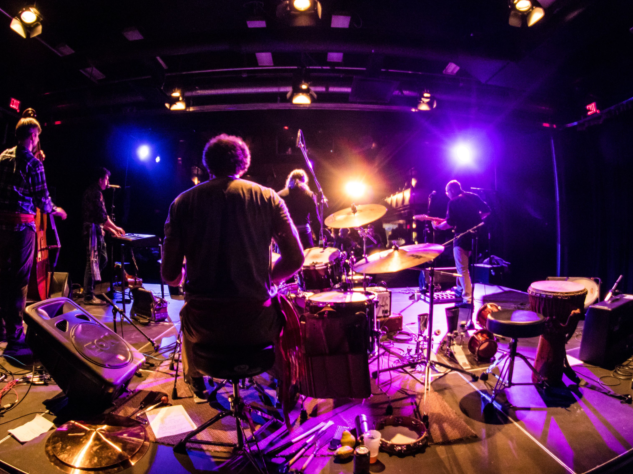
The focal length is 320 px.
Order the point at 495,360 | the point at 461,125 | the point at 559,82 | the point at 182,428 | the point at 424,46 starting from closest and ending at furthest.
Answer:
the point at 182,428
the point at 495,360
the point at 424,46
the point at 559,82
the point at 461,125

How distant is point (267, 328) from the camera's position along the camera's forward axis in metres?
1.69

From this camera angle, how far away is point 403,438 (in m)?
2.10

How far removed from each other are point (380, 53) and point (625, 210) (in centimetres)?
514

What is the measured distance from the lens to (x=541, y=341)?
3006mm

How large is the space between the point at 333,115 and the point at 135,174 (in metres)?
5.56

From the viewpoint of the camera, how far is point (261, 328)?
5.47 ft

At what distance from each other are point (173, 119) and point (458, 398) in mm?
8020

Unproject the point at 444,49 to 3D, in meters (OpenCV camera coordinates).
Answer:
(1.92, -2.84, 4.92)

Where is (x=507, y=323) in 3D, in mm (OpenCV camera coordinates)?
(1525, 692, 2597)

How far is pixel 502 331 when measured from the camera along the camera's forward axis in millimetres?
2603

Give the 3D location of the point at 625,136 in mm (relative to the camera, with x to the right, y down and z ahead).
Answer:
(5393, -1753, 5813)

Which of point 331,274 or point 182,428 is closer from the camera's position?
point 182,428

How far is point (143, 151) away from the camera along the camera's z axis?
8.52m

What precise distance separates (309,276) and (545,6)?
502 centimetres

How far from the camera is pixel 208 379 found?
296 centimetres

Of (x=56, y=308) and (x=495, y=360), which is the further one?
(x=495, y=360)

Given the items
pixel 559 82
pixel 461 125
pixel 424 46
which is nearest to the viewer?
pixel 424 46

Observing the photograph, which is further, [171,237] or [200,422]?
[200,422]

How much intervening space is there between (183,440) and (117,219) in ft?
26.5

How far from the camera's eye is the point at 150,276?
27.7 ft

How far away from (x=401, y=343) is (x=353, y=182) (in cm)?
628

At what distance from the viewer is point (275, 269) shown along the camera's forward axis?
72.5 inches
